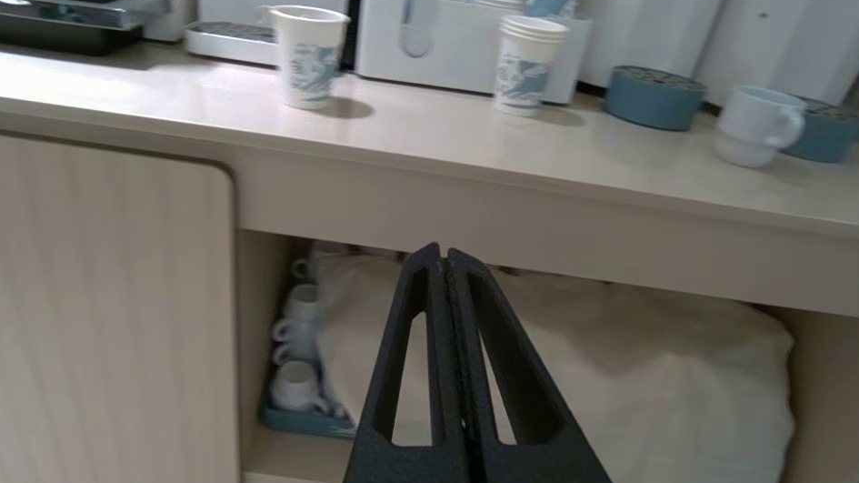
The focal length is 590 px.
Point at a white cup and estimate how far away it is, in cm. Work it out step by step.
Pixel: (531, 35)
Endpoints: (497, 62), (549, 70)
Size in pixels = sqrt((549 - 497)**2 + (70 - 62)**2) = 53 px
Physical size ~ 6.0 cm
Distance = focal length * physical size / size in pixels = 590 * 6.0 / 53 = 66.8 cm
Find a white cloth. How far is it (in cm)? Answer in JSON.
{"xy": [664, 360], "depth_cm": 81.5}
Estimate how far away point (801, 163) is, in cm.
70.8
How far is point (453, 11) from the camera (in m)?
0.702
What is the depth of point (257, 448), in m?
0.852
